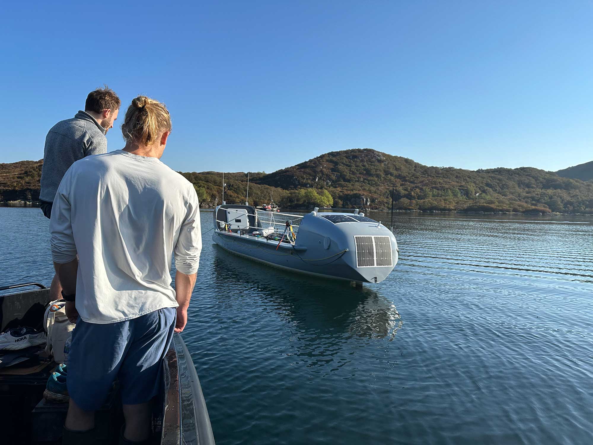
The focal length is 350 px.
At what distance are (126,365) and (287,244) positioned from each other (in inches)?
655

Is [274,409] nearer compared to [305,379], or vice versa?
[274,409]

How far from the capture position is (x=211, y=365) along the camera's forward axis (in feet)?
26.3

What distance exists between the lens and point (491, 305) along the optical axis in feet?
45.2

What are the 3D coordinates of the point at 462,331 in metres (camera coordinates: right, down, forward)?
(5.07, 3.33, 10.74)

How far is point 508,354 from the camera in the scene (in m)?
9.08

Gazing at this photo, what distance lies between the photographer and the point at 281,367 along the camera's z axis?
8.16 meters

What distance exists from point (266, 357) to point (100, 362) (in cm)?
698

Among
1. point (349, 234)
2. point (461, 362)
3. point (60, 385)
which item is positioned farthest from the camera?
point (349, 234)

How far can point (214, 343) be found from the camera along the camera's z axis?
9.25 meters

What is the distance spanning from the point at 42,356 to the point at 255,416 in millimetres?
3697

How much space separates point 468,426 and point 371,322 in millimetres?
5671

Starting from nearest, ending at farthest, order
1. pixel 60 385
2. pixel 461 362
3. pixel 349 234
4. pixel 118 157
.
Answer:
pixel 118 157 → pixel 60 385 → pixel 461 362 → pixel 349 234

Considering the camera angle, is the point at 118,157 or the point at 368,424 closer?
the point at 118,157

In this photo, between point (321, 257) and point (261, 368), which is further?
point (321, 257)

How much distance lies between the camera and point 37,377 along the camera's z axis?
3.43 meters

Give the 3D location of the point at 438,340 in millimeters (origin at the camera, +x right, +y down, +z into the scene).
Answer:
(4044, 3344, 9977)

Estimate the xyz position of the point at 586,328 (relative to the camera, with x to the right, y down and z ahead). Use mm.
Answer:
(9483, 3459, 11477)

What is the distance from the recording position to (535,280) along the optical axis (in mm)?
18703

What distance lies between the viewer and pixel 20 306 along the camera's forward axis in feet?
15.8

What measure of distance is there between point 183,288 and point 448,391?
672 cm

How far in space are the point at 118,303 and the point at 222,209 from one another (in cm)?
2847

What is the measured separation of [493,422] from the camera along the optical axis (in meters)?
6.18
